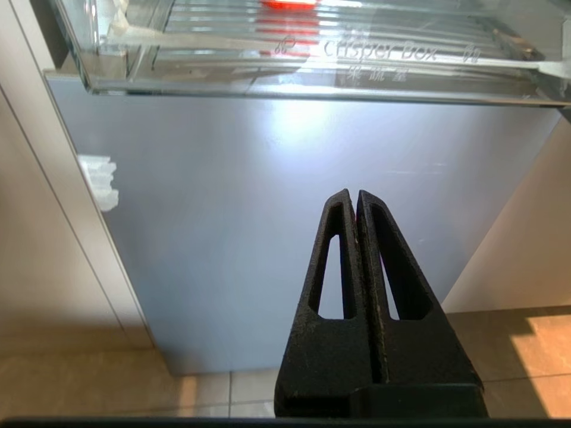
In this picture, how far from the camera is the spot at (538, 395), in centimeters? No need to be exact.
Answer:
The spot at (538, 395) lies at roughly 100 centimeters from the camera.
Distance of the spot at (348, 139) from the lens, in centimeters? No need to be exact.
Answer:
The spot at (348, 139) has a depth from the camera of 49 centimeters.
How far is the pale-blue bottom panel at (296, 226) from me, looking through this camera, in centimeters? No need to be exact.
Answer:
The distance from the camera to the pale-blue bottom panel at (296, 226) is 60 centimeters.
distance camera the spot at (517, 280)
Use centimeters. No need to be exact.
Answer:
The spot at (517, 280) has a depth from the camera of 90 centimeters.
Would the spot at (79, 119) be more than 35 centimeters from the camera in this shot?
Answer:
yep
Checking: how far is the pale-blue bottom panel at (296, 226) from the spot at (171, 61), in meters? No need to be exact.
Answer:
The estimated distance from the spot at (171, 61) to the pale-blue bottom panel at (296, 226) is 0.33 meters.
